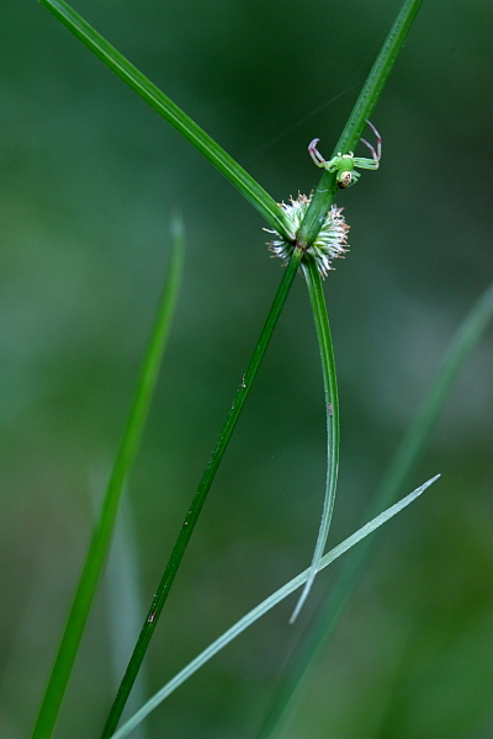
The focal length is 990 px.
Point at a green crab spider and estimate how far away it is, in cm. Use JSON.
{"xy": [349, 160], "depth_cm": 11.0}
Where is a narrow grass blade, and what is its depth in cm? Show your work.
Location: (329, 413)
Edge pixels: (292, 622), (314, 262)
Apparent span = √((314 - 292)² + (622 - 262)²) = 361 px
Physical span ≈ 3.8 cm
Depth = focal length · physical span / apparent span = 990 · 3.8 / 361 = 10.4 cm
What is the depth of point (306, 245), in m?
0.110
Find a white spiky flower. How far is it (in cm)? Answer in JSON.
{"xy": [323, 240], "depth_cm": 11.6}
